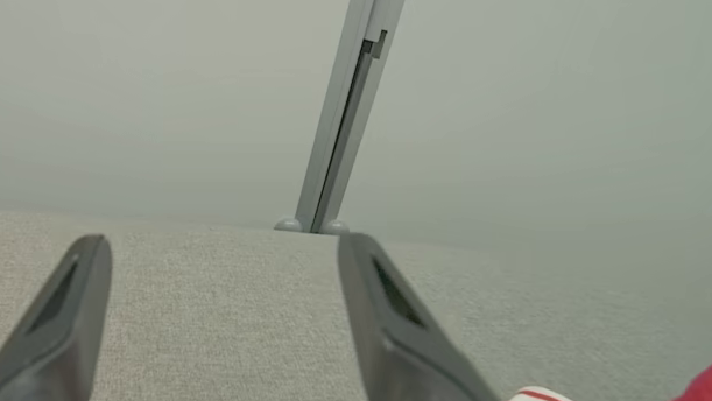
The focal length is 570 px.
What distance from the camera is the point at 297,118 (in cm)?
71.1

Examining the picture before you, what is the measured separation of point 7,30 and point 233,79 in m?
0.252

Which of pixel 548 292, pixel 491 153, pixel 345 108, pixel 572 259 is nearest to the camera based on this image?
pixel 548 292

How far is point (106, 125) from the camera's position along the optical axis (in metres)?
0.622

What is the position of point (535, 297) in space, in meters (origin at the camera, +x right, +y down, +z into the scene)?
(0.129, 0.072, 0.462)

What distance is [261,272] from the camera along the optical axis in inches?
15.09

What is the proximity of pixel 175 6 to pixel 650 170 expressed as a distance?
73.7 centimetres

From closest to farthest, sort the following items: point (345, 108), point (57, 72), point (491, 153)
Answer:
point (57, 72)
point (345, 108)
point (491, 153)

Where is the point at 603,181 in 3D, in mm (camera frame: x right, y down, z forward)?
(356, -29, 931)

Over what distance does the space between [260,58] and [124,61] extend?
0.156m

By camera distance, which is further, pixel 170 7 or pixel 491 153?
pixel 491 153

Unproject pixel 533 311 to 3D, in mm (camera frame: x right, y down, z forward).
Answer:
(121, 78, 439)

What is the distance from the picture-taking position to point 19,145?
1.947 feet

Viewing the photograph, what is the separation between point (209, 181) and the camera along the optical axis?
0.704m

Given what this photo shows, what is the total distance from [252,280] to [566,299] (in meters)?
0.250

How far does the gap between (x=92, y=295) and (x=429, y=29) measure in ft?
2.266

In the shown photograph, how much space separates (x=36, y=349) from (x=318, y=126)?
2.183 ft

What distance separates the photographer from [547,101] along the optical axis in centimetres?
83.3

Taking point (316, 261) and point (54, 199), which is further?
point (54, 199)

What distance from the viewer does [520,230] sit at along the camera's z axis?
3.037 ft

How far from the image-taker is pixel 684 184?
98.7 centimetres

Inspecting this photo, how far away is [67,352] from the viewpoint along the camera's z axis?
0.241 ft

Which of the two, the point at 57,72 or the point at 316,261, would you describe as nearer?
the point at 316,261
